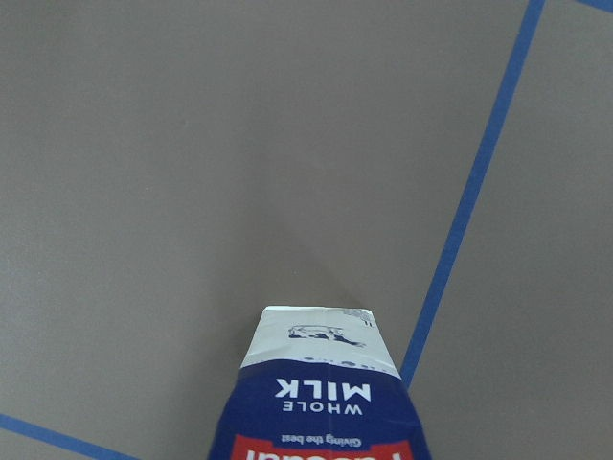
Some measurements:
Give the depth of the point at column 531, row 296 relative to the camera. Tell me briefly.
Estimated at 30.3 centimeters.
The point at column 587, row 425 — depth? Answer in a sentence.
It's 31.0 centimeters away.
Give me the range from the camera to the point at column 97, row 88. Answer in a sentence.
The camera is 29.6 centimeters from the point at column 97, row 88.
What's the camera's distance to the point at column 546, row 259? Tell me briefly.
Roughly 30.1 centimeters from the viewpoint.
